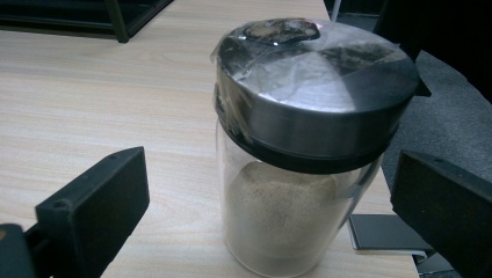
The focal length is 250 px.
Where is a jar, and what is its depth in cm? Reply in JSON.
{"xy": [317, 83], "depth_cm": 4.9}
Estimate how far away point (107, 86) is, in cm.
20.8
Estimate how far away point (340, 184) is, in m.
0.058
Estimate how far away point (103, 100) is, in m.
0.194
